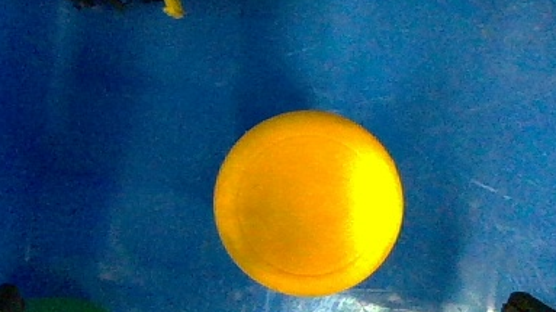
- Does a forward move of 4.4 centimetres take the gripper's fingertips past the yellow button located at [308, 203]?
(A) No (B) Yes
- (B)
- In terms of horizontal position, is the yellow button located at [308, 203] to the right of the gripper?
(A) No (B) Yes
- (B)
